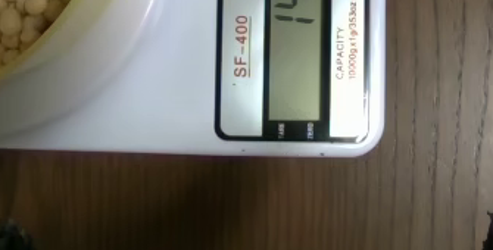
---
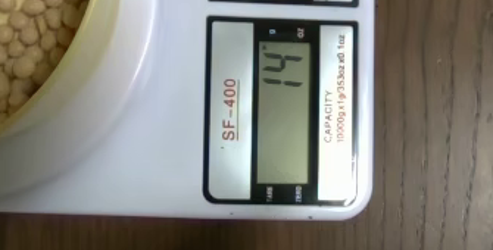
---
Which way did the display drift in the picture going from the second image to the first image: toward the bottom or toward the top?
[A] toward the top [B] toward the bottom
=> [A]
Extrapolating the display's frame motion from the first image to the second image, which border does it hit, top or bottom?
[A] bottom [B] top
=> [A]
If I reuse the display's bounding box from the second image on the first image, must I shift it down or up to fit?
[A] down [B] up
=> [B]
